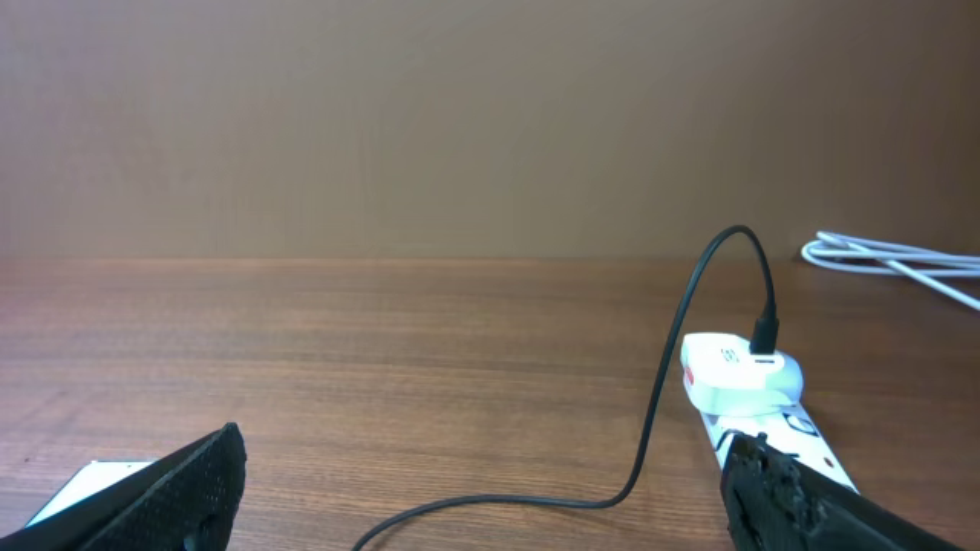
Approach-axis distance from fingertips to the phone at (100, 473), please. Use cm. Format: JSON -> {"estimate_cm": 17.7}
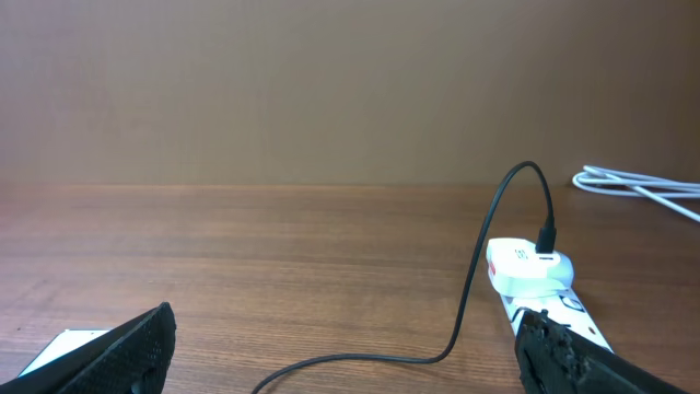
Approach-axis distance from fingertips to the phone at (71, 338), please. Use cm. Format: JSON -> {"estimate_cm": 17.6}
